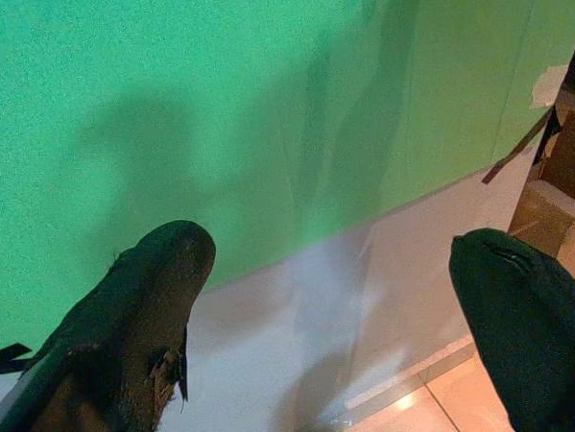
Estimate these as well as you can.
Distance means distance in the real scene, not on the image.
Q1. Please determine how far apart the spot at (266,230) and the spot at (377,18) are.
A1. 18.9 cm

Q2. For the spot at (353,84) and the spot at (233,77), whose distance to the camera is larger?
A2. the spot at (353,84)

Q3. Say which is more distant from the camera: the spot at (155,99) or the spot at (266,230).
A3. the spot at (266,230)

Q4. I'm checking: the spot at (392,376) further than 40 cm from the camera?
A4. yes

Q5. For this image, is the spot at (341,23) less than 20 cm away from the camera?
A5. no

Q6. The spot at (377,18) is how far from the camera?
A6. 27.0 cm

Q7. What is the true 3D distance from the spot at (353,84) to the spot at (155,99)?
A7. 14.5 cm

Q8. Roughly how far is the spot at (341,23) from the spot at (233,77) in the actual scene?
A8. 8.2 cm

